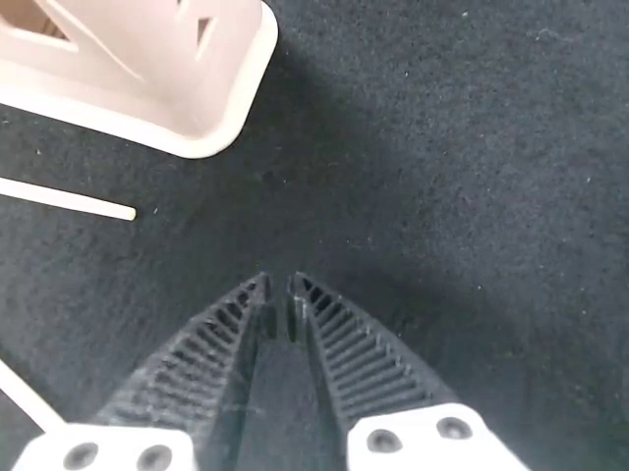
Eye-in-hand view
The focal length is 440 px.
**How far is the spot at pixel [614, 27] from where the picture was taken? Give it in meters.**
~0.171 m

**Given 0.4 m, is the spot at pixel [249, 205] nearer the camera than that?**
yes

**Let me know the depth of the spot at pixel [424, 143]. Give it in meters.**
~0.165 m

